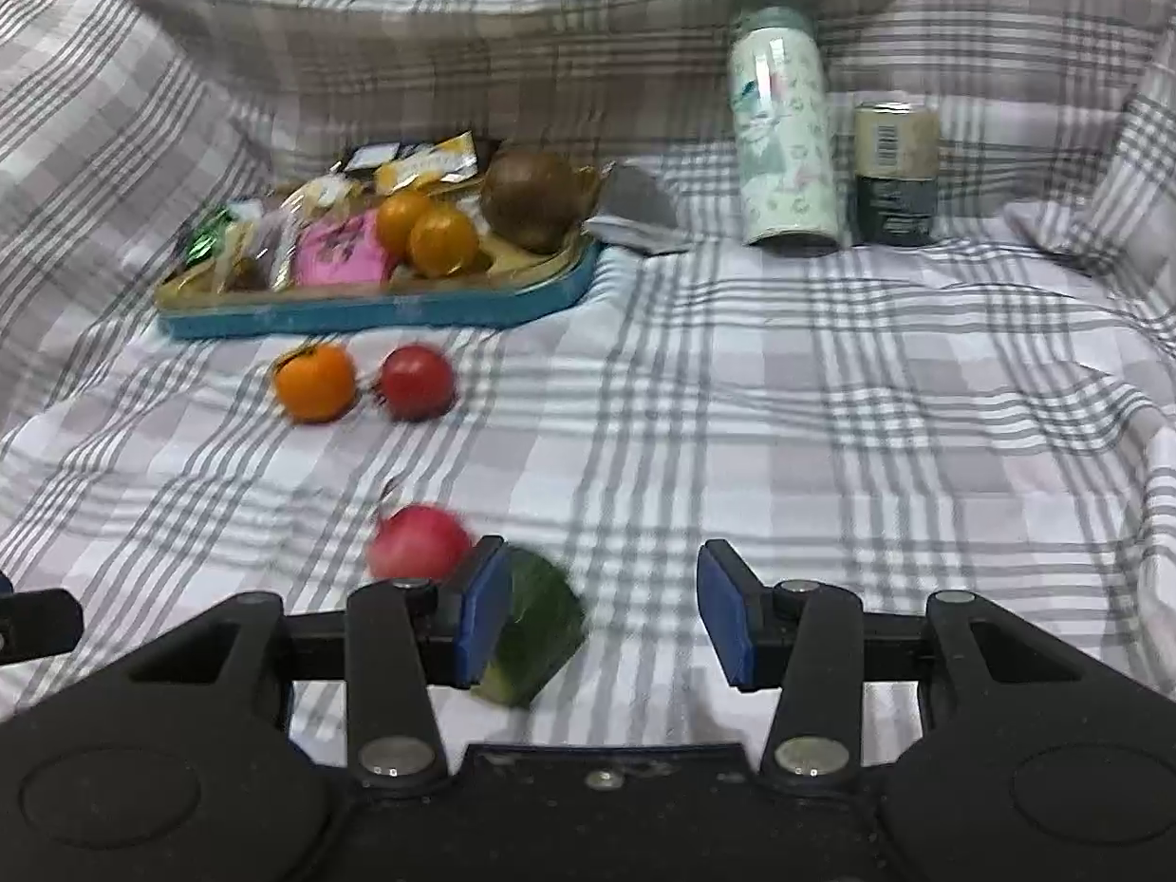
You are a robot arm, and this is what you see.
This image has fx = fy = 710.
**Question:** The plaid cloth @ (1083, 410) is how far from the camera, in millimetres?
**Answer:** Around 278mm.

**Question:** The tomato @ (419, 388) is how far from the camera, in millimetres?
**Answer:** Around 315mm.

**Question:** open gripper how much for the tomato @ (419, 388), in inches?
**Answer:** Around 1.5in across.

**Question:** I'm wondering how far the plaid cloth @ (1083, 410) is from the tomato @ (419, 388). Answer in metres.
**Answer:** roughly 0.310m

